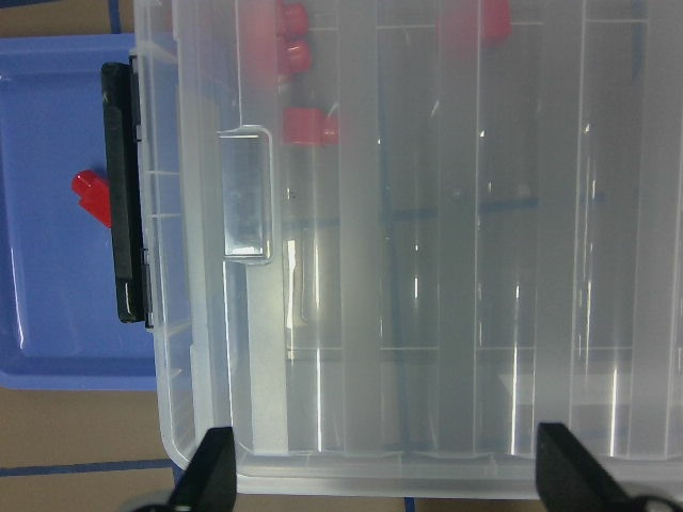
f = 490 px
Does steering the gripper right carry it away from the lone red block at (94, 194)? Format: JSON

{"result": true}

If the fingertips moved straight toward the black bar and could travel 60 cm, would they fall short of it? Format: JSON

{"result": false}

